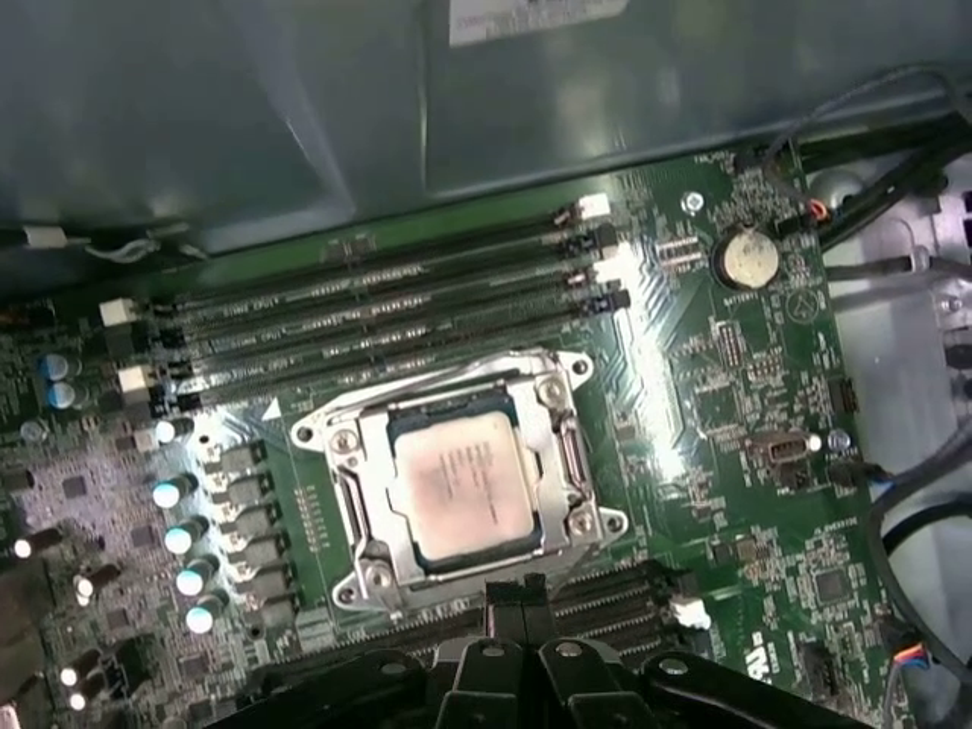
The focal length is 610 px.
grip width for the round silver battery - 0.9 inches
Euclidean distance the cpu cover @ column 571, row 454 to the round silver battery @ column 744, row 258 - 3.5 inches
